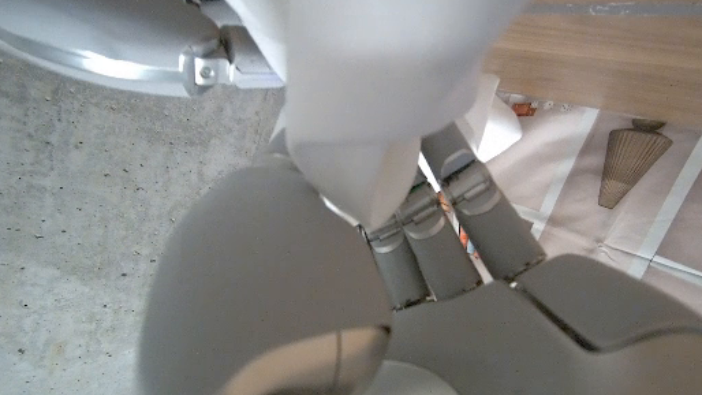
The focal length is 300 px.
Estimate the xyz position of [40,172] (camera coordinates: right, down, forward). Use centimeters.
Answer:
(-52.0, -3.5, 55.7)

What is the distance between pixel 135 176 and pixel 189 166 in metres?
0.10

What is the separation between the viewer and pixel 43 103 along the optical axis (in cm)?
53.9

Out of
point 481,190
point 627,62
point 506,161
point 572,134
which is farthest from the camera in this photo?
point 506,161

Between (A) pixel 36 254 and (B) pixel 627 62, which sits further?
(A) pixel 36 254

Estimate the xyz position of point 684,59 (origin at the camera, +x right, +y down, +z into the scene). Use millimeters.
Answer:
(342, -129, 299)

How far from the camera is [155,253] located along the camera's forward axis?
2.390ft

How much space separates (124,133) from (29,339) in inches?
16.00

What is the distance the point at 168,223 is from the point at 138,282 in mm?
140

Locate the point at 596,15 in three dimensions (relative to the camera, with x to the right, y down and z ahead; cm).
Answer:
(24.1, -16.3, 29.7)

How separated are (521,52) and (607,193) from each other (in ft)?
0.84

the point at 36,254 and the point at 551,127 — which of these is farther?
the point at 36,254

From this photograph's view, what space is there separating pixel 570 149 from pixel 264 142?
69.5 centimetres

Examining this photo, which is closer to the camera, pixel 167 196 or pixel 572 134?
pixel 572 134

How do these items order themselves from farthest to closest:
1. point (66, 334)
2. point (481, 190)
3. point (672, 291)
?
point (66, 334)
point (672, 291)
point (481, 190)

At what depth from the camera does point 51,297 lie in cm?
61.4

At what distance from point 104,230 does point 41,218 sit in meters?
0.09

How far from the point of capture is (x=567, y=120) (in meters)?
0.51

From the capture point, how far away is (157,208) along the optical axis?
706 millimetres

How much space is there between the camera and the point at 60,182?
0.58 metres

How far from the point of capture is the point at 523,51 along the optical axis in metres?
0.41

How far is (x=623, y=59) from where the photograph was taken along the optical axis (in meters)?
0.34

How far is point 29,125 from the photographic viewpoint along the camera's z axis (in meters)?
0.53
